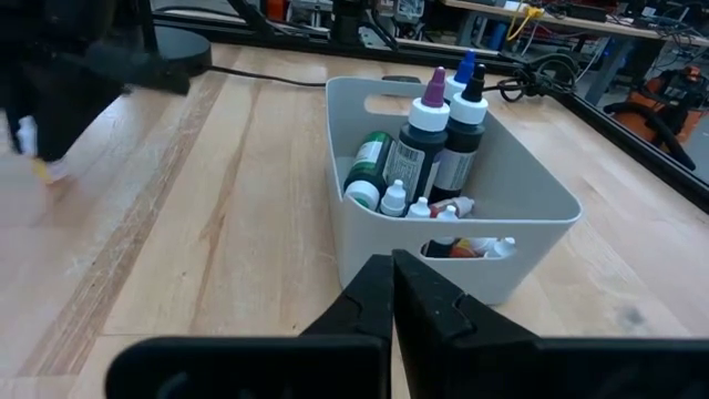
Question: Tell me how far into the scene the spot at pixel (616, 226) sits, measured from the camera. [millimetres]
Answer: 343 mm

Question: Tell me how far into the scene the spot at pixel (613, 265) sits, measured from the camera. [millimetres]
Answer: 299 mm

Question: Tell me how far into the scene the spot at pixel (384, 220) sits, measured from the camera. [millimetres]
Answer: 182 mm

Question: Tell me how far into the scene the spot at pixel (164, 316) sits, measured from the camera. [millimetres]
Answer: 206 mm

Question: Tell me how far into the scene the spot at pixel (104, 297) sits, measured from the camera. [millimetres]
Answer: 209 mm

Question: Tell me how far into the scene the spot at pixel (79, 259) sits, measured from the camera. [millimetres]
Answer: 227 mm

